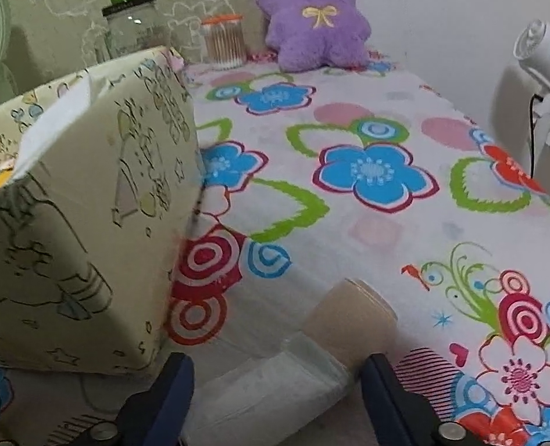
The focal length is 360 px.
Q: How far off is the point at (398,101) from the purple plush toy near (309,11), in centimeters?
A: 17.9 cm.
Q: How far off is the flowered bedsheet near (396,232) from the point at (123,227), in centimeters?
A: 13.4 cm.
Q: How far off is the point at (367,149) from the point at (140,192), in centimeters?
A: 17.4 cm.
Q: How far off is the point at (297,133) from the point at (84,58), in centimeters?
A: 46.4 cm.
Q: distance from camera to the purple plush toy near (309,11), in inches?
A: 15.5 in.
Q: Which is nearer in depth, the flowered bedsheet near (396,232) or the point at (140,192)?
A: The point at (140,192).
